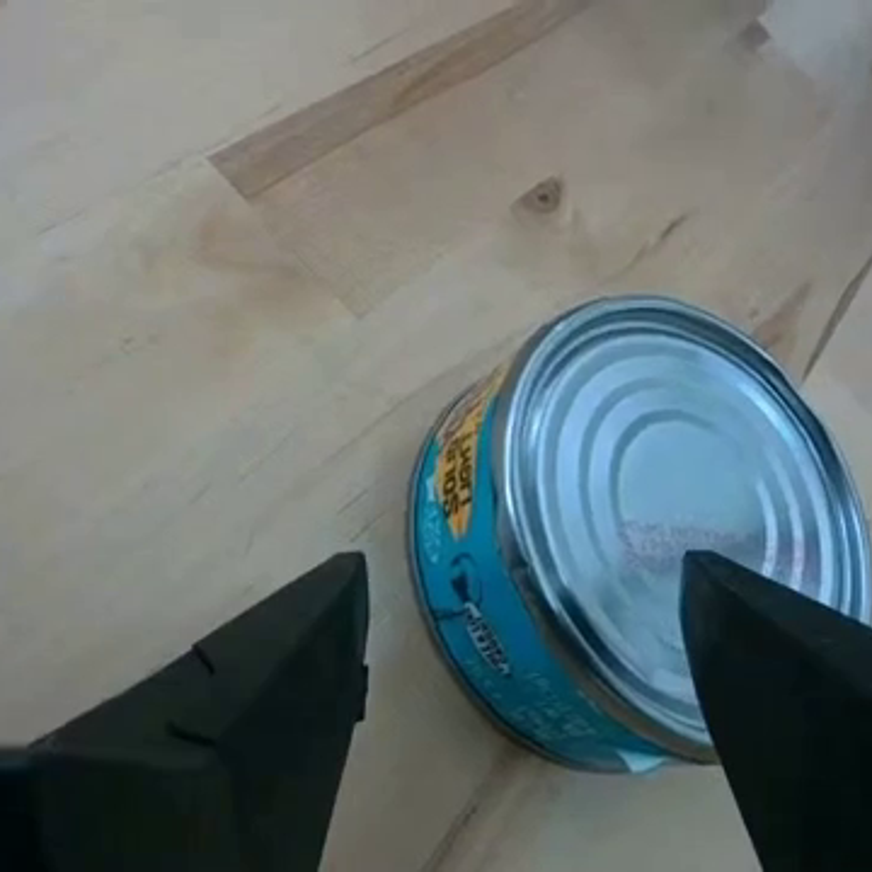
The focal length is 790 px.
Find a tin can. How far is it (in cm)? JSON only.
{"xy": [633, 449], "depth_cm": 13.1}
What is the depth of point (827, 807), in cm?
7.3
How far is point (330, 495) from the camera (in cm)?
13.9
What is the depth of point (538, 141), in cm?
20.0
